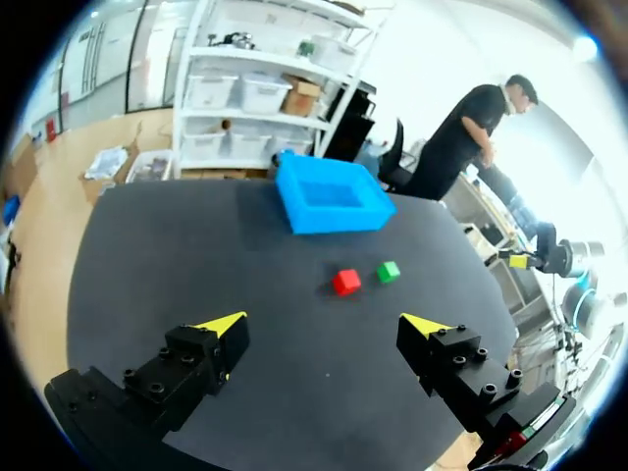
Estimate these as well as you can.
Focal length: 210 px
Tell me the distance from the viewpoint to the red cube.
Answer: The distance from the camera to the red cube is 0.318 m.
